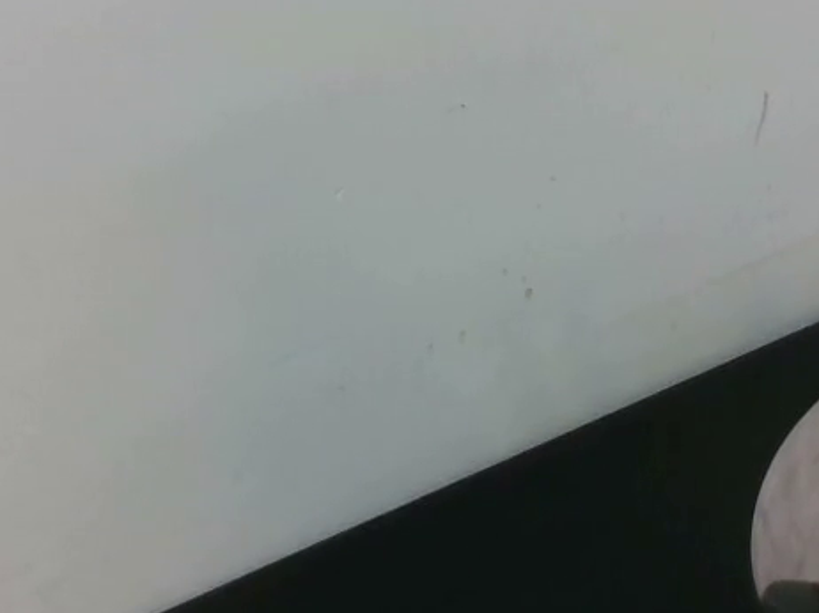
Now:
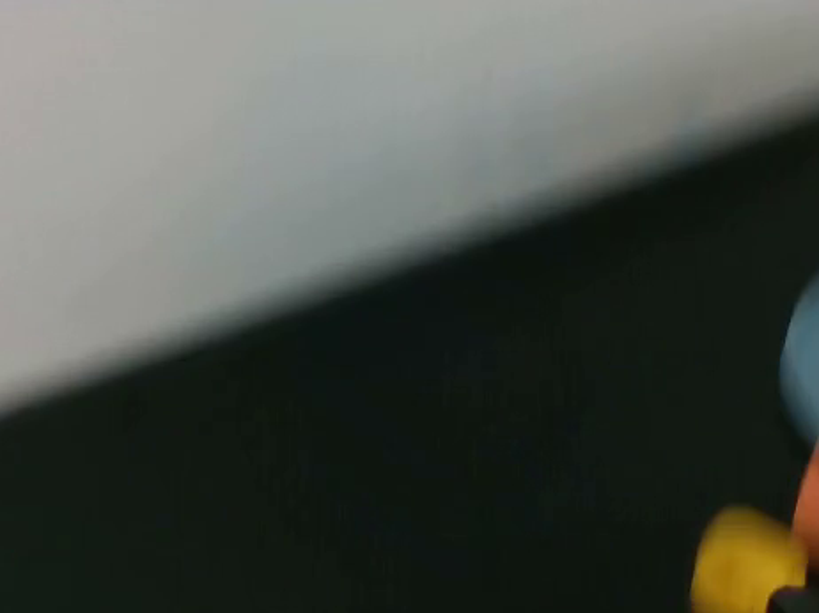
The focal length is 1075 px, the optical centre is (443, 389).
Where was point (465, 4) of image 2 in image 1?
[522, 273]
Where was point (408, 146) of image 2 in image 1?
[470, 413]
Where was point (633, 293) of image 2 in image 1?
[721, 578]
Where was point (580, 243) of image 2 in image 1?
[661, 516]
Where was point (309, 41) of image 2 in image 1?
[357, 319]
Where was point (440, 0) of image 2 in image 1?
[495, 271]
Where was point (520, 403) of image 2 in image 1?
out of view
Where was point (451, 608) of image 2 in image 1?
out of view
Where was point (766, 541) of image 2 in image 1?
out of view
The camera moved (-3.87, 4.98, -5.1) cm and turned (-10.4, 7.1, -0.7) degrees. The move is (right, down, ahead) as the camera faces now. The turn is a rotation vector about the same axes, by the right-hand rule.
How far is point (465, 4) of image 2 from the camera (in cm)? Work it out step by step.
In image 1: (522, 273)
Lens distortion: small
With the camera's turn undone = (522, 273) rotated by (10.4, -7.1, 0.7) degrees = (391, 70)
Disparity in x = 391 − 465 = -74 px
Pixels from centre = 391 − 443 = -52 px
Depth = (focal length × move right − pixels from centre × move ahead) ÷ disparity = (1075 × (-3.87) − (-52) × (-5.1)) ÷ (-74) = (-4160.25 − 265.2) ÷ (-74) = -4425.45 ÷ (-74) = 59.8 cm
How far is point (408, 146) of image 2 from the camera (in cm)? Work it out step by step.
In image 1: (470, 413)
Lens distortion: small
With the camera's turn undone = (470, 413) rotated by (10.4, -7.1, 0.7) degrees = (336, 215)
Disparity in x = 336 − 408 = -72 px
Pixels from centre = 336 − 443 = -107 px
Depth = (focal length × move right − pixels from centre × move ahead) ÷ disparity = (1075 × (-3.87) − (-107) × (-5.1)) ÷ (-72) = (-4160.25 − 545.7) ÷ (-72) = -4705.95 ÷ (-72) = 65.4 cm
